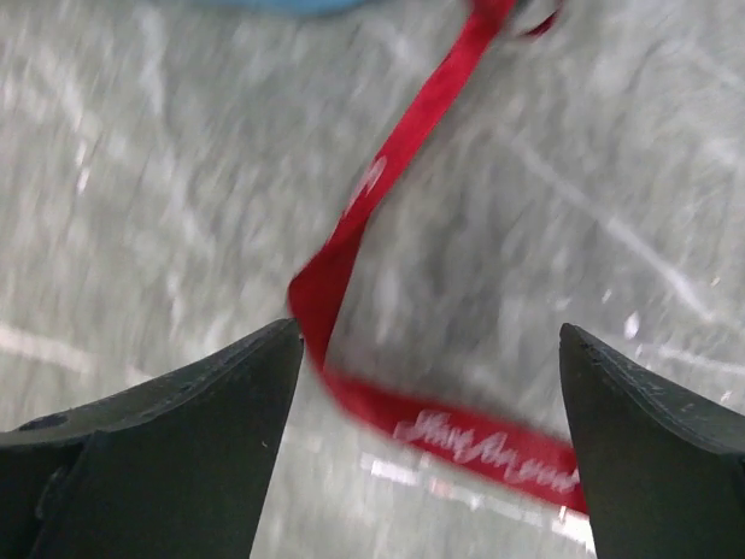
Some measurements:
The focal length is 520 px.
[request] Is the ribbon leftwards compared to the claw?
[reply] no
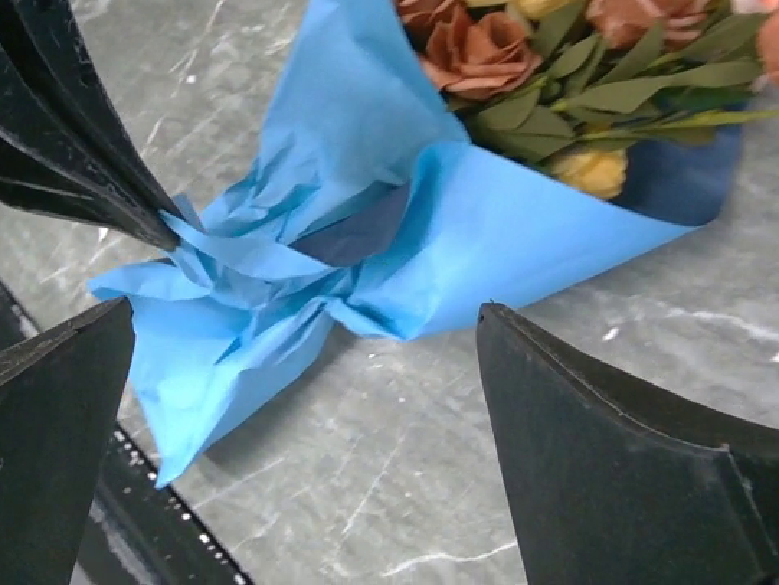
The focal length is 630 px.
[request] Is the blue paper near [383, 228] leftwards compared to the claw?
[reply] no
